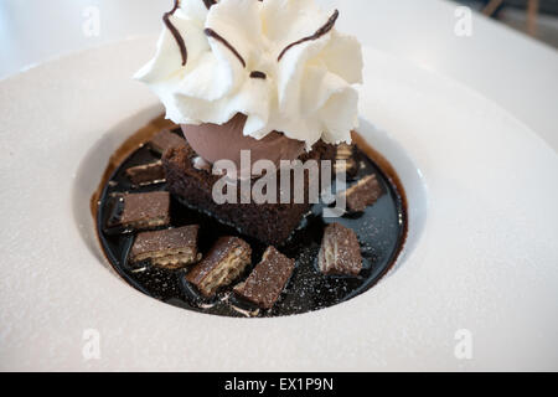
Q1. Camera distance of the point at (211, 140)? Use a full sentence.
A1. Along the camera's viewing axis, the point at (211, 140) is 24.1 cm out.

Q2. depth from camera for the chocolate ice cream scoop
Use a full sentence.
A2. The range from the camera to the chocolate ice cream scoop is 23.7 cm.

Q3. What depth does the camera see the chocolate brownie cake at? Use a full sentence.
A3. The range from the camera to the chocolate brownie cake is 26.0 cm.

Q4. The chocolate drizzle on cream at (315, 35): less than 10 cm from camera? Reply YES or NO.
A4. NO

